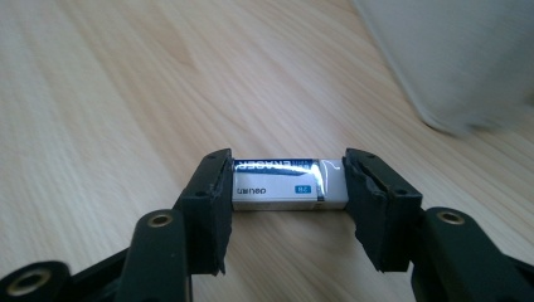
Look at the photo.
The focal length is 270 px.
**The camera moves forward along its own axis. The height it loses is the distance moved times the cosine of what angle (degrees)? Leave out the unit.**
30

